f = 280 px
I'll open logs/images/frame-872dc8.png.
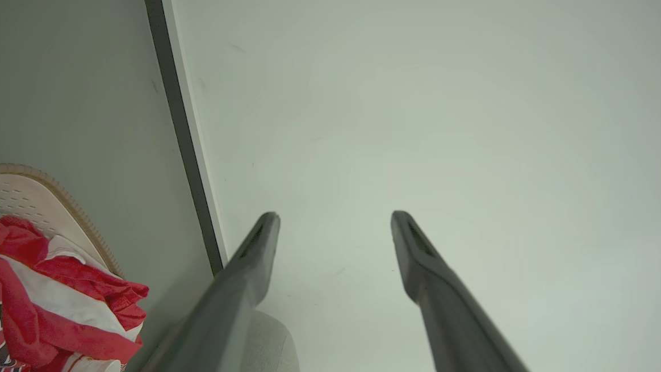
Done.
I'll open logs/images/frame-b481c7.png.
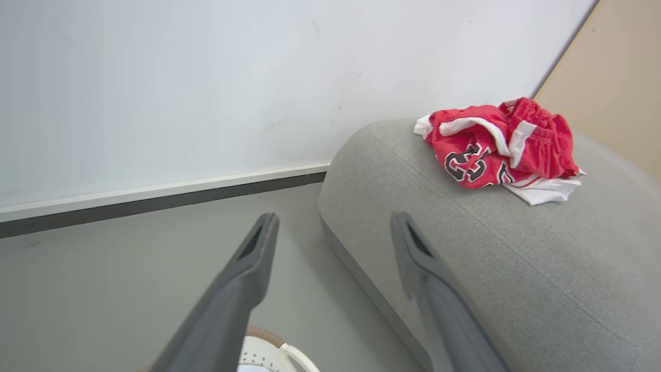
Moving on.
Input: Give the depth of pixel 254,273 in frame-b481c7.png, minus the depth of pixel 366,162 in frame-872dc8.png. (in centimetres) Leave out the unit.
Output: -62.5
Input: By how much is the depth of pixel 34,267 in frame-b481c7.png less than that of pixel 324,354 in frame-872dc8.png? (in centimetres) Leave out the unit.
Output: 59.0
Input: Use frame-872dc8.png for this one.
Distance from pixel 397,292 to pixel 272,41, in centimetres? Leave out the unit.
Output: 78.6
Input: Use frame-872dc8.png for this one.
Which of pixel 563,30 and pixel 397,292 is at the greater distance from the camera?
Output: pixel 397,292
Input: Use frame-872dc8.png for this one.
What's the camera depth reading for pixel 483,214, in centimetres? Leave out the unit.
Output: 73.5
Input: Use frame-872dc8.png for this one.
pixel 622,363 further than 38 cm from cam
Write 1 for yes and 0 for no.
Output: 1
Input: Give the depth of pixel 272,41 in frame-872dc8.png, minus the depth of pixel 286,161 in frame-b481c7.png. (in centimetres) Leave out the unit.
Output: -16.8
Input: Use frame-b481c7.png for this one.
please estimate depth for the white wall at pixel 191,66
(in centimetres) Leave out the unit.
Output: 50.4
